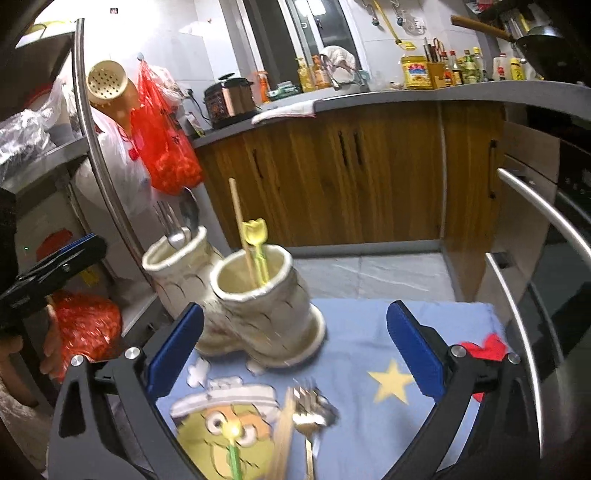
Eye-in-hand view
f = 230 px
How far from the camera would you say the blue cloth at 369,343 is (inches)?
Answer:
The camera is 8.9 inches from the blue cloth at 369,343.
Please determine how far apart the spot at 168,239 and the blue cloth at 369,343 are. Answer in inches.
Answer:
Somewhere around 10.4 inches.
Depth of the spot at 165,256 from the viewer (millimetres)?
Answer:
It's roughly 243 millimetres from the lens.
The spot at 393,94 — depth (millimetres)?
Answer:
666 millimetres from the camera.
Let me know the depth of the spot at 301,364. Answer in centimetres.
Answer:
The spot at 301,364 sits about 23.1 centimetres away.
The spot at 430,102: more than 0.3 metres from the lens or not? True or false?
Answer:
True.
